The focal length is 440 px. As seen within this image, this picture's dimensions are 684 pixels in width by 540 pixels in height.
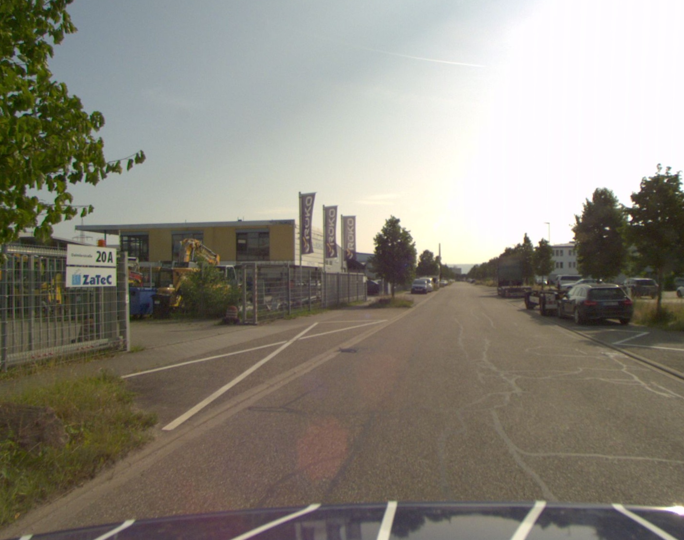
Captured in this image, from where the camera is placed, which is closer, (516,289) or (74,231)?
(74,231)

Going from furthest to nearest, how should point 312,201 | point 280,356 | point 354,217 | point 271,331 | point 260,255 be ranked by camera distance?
point 260,255 → point 354,217 → point 312,201 → point 271,331 → point 280,356

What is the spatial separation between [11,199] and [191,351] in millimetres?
7409

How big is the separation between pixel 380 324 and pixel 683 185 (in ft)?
39.4

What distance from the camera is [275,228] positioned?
47.1 meters

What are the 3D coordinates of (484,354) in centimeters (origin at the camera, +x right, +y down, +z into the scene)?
(341, 199, 990)

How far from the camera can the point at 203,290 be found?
1991 centimetres

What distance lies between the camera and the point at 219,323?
15.9 m

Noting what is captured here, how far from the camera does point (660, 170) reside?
14580mm

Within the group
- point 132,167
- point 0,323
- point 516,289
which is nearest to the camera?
point 132,167

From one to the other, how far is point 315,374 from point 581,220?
19.3 m

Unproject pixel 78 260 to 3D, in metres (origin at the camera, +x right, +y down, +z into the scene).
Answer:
(-4.68, -0.15, 8.57)

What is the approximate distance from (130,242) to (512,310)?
133ft

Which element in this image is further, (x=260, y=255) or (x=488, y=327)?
(x=260, y=255)

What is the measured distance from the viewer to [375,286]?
4549cm

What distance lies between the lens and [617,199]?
68.2 feet

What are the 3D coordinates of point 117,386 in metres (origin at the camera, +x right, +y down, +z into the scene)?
(-3.46, 1.84, 7.32)

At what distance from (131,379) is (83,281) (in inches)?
90.9

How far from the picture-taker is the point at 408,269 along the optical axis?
27439 mm

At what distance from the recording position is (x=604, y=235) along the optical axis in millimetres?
19977

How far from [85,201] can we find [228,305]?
1618 cm

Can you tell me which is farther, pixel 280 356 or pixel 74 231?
pixel 280 356

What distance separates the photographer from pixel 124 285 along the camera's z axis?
9.83 metres
